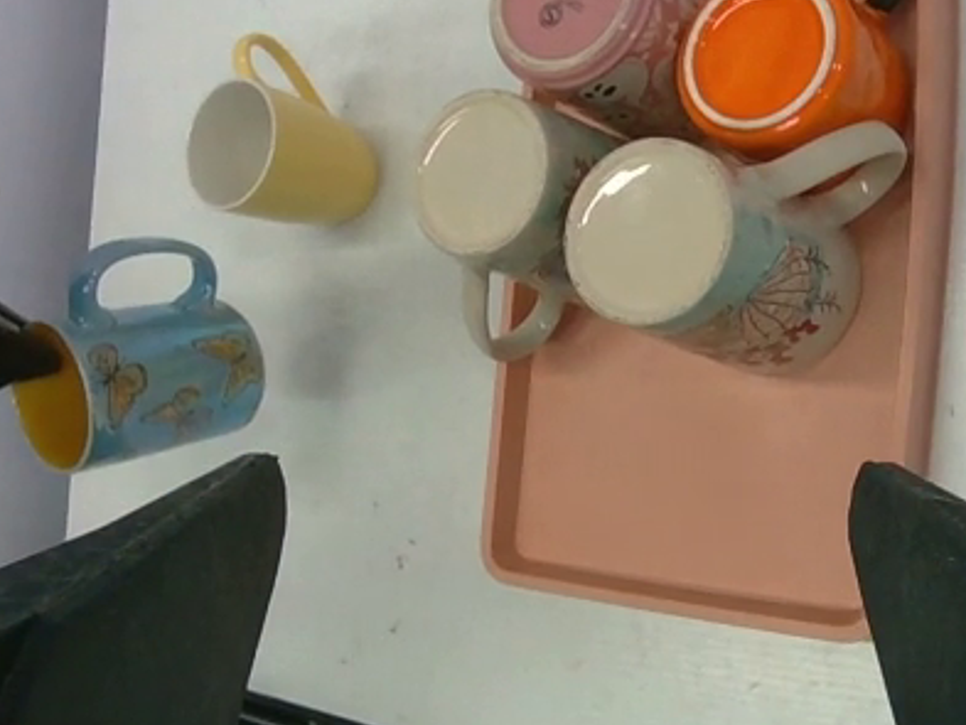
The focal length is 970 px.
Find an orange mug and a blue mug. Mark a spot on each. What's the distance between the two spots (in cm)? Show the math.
Orange mug: at (790, 57), depth ≈ 40.7 cm
Blue mug: at (156, 377), depth ≈ 53.0 cm
Gap across the image ≈ 35.0 cm
Depth gap = 53.0 − 40.7 = 12.3 cm
Total distance = √(gap across the image² + depth gap²) = √(35.0² + 12.3²) = 37.1 cm
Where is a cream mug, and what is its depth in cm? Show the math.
Position in the image: (271, 156)
Opposite edges: (215, 90), (330, 222)
Apparent span = √((330 − 215)² + (222 − 90)²) = 175 px
Real span ≈ 10.5 cm
Depth = focal length × real span ÷ apparent span = 970 × 10.5 ÷ 175 = 58.2 cm
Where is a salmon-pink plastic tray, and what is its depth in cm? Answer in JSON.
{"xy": [664, 480], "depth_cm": 51.8}
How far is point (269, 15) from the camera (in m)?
0.72
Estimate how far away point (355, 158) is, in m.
0.63
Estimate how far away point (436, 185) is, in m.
0.43
